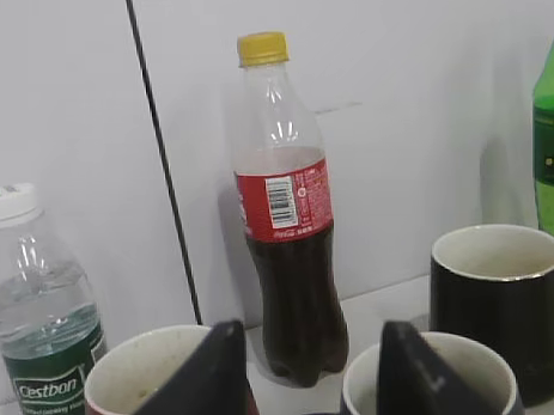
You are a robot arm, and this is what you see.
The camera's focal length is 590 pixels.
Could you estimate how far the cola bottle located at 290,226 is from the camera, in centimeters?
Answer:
37.4cm.
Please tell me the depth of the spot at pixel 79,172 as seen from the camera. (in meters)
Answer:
It's 0.436m away.
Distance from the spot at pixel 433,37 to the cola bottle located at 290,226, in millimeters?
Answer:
Approximately 227mm.
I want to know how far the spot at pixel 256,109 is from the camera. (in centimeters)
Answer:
Roughly 37.2cm.
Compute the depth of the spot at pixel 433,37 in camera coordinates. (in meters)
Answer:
I'd estimate 0.487m.
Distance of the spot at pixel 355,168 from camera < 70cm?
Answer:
Yep.
